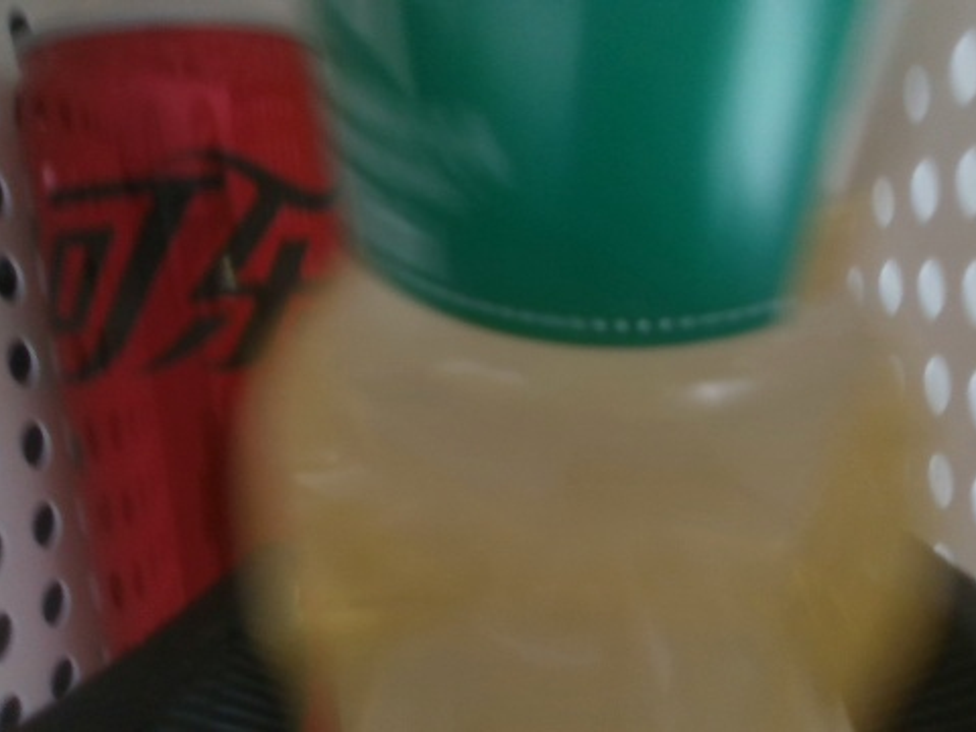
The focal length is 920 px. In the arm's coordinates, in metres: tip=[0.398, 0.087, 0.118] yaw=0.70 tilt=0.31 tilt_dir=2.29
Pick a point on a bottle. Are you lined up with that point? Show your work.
Bottle: pixel (578, 446)
Going straight down, the gripper lands at: (568, 471)
Offset right in the picture ≈ 0.004 m
Offset up in the picture ≈ 0.005 m
Picture right, in the arm's axes = (cos(yaw), sin(yaw)) = (cos(0.70), sin(0.70)) = (0.765, 0.644)
Picture up, in the arm's axes = (-sin(yaw), cos(yaw)) = (-0.644, 0.765)
Move = offset right × picture right + offset up × picture up = 0.004 × (0.765, 0.644) + 0.005 × (-0.644, 0.765) = (0.000, 0.006) m
New position = tip + move = (0.398, 0.087) + (0.000, 0.006) = (0.398, 0.093) m
Distance to move = √(0.000² + 0.006²) = 0.006 m
Lined up (within 0.02 m)? 0.006 < 0.02, so yes
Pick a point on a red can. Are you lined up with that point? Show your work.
Red can: pixel (167, 108)
Going straight down, the gripper lands at: (568, 471)
Offset right in the picture ≈ -0.073 m
Offset up in the picture ≈ 0.079 m
Picture right, in the arm's axes = (cos(yaw), sin(yaw)) = (cos(0.70), sin(0.70)) = (0.765, 0.644)
Picture up, in the arm's axes = (-sin(yaw), cos(yaw)) = (-0.644, 0.765)
Move = offset right × picture right + offset up × picture up = -0.073 × (0.765, 0.644) + 0.079 × (-0.644, 0.765) = (-0.107, 0.013) m
New position = tip + move = (0.398, 0.087) + (-0.107, 0.013) = (0.291, 0.100) m
Distance to move = √((-0.107)² + 0.013²) = 0.108 m
Lined up (within 0.02 m)? 0.108 ≥ 0.02, so no
